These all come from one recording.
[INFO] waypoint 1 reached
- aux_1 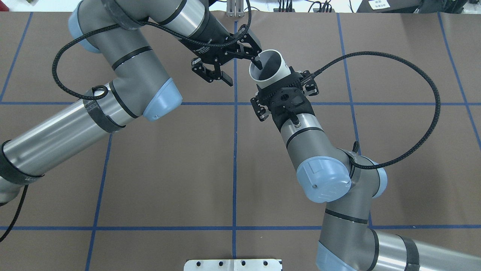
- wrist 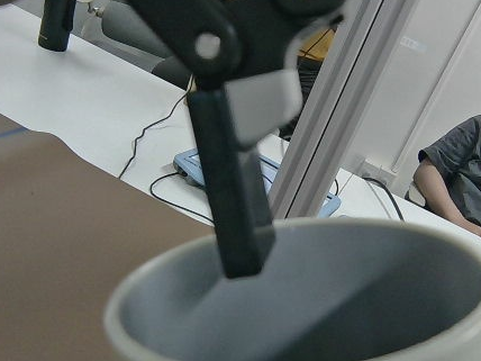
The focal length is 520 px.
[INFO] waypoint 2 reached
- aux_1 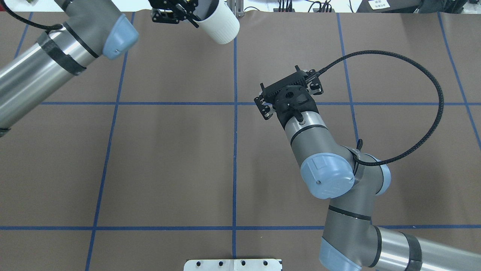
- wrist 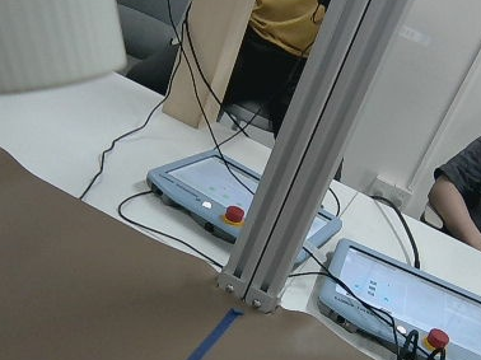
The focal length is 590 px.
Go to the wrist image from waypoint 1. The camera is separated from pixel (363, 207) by 1157 mm.
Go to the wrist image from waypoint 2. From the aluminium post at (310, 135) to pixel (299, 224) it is 89 mm.
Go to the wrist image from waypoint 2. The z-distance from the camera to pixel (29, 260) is 581 mm.
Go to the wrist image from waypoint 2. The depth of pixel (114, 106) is 1265 mm.
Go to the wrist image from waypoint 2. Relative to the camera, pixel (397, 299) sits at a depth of 874 mm.
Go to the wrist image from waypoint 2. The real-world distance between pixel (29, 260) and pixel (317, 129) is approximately 303 mm.
